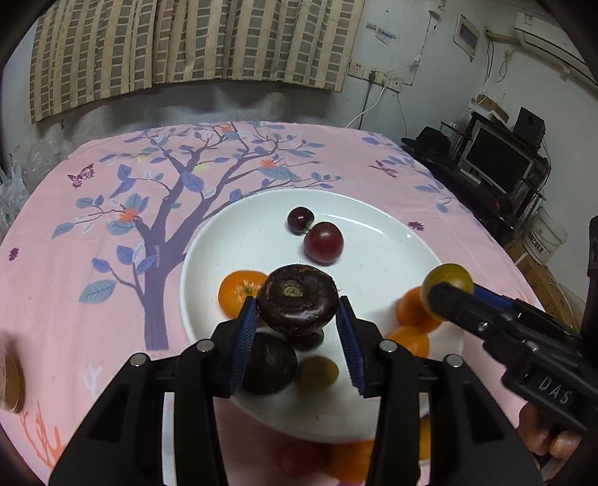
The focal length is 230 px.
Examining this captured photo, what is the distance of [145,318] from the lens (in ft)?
0.502

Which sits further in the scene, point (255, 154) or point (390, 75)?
point (390, 75)

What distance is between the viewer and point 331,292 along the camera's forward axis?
113 millimetres

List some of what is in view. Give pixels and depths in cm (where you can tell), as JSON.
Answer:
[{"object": "small yellow-green fruit", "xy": [318, 372], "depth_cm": 12.9}, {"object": "pink cloth", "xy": [93, 232]}, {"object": "red plum", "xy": [323, 243], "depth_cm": 21.1}, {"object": "dark brown round fruit", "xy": [297, 302], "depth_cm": 10.7}, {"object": "white oval plate", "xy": [374, 269], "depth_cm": 23.5}, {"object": "dark cherry", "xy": [300, 220], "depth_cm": 24.0}]

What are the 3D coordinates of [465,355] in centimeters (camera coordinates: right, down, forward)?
(18.0, 11.6, 17.3)

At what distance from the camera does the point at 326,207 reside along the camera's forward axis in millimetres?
273

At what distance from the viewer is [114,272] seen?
174mm

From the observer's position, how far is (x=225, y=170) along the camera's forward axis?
0.326 meters

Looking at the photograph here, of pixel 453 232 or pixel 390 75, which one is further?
pixel 390 75

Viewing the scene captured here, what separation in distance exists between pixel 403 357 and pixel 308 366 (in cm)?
7.9

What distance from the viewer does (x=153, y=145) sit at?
1.183ft

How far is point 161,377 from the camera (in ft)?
0.202

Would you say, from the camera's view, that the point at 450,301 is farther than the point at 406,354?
Yes

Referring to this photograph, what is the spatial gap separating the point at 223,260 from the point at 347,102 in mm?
1075

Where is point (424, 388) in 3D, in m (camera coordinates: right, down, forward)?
(0.046, 0.051, 0.061)

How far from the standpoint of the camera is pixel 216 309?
0.164 m

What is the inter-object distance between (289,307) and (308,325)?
1.2cm

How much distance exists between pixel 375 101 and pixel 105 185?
3.917ft
